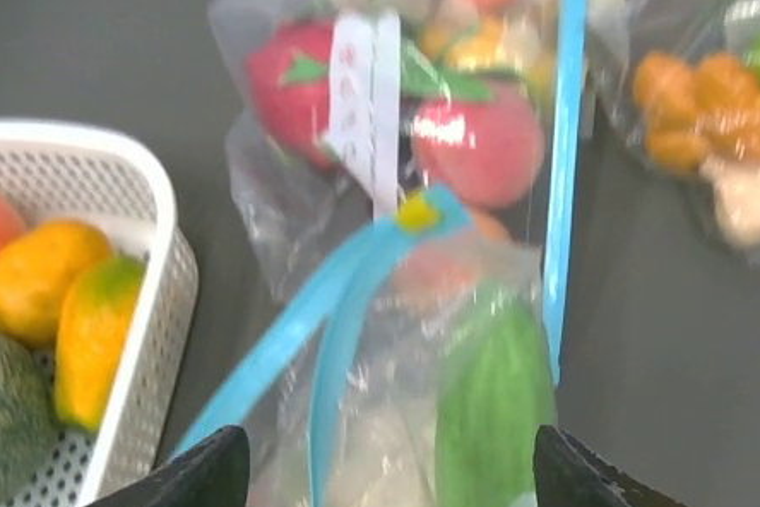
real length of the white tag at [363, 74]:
8.3cm.
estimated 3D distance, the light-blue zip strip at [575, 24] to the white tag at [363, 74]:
12.1cm.
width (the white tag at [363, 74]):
3.7cm.
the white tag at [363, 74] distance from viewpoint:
34.2cm.
